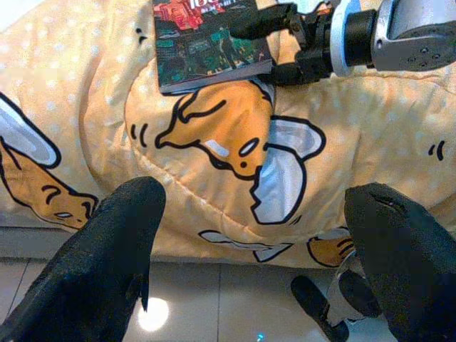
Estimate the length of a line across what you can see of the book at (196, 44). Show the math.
True size ≈ 14.2 cm
Opposite edges: (156, 47), (266, 40)
Apparent size = √((266 − 156)² + (47 − 40)²) = 110 px
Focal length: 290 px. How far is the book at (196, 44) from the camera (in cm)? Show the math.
Distance from the camera = focal length × true size / apparent size = 290 × 14.2 / 110 = 37.4 cm
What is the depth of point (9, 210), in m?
0.439
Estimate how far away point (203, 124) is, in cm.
34.7
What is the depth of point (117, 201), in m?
0.077
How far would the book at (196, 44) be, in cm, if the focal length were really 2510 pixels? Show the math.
Distance from the camera = focal length × true size / apparent size = 2510 × 14.2 / 110 = 324.0 cm
